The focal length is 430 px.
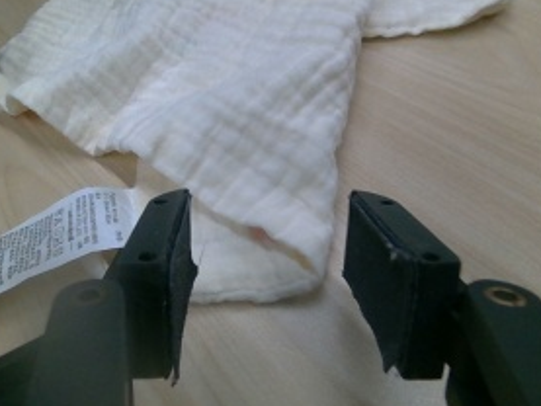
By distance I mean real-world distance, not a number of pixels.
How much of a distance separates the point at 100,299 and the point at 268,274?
0.073m

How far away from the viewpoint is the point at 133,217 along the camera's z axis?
0.471 ft

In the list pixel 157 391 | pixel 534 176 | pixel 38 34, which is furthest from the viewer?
pixel 38 34

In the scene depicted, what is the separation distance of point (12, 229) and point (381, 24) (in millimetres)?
173

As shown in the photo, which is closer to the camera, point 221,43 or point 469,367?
point 469,367

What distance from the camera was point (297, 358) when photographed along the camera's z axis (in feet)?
0.390

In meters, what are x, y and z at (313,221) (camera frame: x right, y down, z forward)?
(0.014, 0.006, 0.140)

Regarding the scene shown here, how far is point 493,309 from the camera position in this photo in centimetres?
6.5

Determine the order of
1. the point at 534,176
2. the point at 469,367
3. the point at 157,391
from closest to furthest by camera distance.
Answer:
1. the point at 469,367
2. the point at 157,391
3. the point at 534,176

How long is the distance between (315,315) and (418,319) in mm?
55

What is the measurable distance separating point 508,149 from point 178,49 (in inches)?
5.20

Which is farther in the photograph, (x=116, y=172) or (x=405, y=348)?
(x=116, y=172)

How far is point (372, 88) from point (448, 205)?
5.7 cm

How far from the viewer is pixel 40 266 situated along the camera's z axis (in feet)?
0.422

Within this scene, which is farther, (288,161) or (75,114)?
(75,114)

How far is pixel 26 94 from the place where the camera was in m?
0.169

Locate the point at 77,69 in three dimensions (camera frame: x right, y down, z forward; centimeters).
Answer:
(-8.2, -5.7, 17.2)

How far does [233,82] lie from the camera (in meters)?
0.159

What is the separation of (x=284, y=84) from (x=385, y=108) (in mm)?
40

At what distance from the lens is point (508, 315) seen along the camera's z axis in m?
0.064

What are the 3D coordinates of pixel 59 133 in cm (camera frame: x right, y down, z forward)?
(-9.0, -3.0, 17.3)

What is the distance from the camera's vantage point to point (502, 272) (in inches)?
5.04

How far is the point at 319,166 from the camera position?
0.147 meters
